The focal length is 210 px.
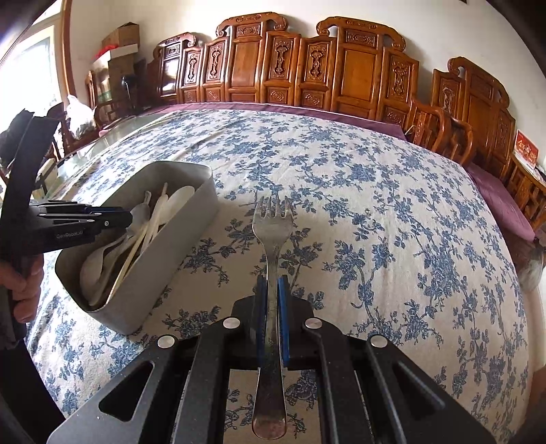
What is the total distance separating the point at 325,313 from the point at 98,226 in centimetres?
21.9

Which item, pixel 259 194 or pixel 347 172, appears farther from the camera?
pixel 347 172

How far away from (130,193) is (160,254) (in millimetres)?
135

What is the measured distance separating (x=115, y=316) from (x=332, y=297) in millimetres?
190

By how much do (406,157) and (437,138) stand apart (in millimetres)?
285

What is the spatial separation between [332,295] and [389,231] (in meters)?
0.125

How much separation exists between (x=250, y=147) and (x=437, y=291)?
395mm

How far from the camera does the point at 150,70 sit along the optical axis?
123.1 cm

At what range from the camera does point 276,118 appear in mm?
539

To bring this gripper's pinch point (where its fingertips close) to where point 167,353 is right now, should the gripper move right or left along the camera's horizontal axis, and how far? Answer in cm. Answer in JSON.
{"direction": "left", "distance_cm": 3.7}

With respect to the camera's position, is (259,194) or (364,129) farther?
(364,129)

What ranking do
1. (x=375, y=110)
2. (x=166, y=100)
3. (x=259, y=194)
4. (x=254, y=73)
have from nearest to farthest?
(x=259, y=194) → (x=375, y=110) → (x=254, y=73) → (x=166, y=100)

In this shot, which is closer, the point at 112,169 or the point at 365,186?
the point at 365,186

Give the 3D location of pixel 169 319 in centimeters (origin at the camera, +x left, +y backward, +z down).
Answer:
(9.3, -16.3, 8.1)

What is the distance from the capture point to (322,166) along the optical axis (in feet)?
1.125

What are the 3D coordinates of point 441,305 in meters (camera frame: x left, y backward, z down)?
(-0.186, -0.163, 0.082)

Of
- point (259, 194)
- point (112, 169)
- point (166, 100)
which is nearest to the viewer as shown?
point (259, 194)

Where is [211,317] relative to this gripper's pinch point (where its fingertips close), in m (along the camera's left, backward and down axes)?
(0.054, -0.039, 0.040)

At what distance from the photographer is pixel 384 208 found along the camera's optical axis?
0.270m

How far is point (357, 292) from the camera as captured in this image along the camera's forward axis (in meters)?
0.184

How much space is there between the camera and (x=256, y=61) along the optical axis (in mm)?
1006

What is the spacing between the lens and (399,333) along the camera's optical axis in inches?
5.93

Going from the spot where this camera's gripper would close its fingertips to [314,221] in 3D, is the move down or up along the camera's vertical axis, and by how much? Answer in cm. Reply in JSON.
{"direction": "up", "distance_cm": 4.8}

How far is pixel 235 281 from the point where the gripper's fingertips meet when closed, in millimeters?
75

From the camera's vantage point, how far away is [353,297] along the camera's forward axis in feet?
0.594

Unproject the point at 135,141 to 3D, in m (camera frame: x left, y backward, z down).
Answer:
(0.397, -0.481, -0.259)

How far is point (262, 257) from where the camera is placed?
21.4cm
